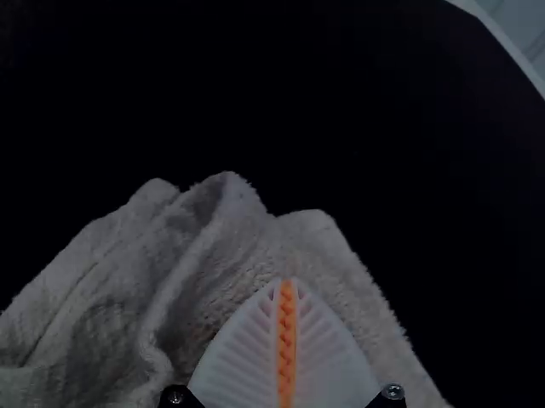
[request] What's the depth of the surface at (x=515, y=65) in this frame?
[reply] The depth is 62.9 cm.
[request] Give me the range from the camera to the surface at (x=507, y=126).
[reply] The camera is 42.2 cm from the surface at (x=507, y=126).
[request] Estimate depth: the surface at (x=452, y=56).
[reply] That's 45.3 cm.
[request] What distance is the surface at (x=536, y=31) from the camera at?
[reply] It's about 82.2 cm away.
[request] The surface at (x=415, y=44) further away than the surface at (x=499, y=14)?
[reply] nope
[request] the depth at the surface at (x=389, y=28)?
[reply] Depth: 39.8 cm.
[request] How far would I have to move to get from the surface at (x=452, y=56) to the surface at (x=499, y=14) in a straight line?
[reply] 62.1 cm or so.
